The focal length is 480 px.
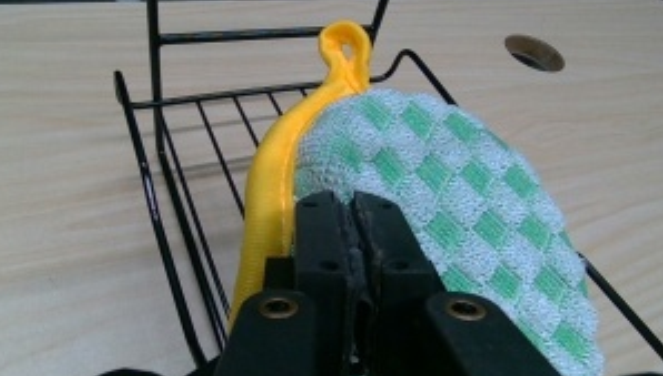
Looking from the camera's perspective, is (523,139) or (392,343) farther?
(523,139)

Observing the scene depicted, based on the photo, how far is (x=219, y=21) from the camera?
1.070 ft

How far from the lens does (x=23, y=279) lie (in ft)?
0.597

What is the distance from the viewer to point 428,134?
0.157 meters

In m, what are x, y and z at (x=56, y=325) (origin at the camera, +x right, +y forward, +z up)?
(-0.104, 0.174, -0.052)

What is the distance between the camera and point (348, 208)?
0.121m

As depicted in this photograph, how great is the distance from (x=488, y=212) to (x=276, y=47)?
0.710ft

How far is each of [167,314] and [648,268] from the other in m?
0.250

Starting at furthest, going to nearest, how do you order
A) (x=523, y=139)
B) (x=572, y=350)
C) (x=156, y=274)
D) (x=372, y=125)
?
(x=523, y=139) > (x=156, y=274) > (x=372, y=125) > (x=572, y=350)

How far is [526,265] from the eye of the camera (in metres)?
0.140

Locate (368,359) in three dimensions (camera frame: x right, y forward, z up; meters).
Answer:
(0.006, 0.084, -0.030)

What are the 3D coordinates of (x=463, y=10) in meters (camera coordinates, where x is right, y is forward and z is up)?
(0.110, 0.416, 0.148)

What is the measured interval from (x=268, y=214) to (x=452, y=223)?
5.4 cm

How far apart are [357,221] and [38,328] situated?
140 millimetres

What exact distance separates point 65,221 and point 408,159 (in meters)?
0.151

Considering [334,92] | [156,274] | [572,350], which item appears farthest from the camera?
[156,274]

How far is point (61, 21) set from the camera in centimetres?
28.9

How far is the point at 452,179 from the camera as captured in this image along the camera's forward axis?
149 millimetres

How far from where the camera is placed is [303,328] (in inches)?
2.61

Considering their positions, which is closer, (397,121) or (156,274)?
(397,121)

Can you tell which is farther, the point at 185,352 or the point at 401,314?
the point at 185,352

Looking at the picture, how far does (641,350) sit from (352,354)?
209mm

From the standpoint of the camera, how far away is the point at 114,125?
245 millimetres
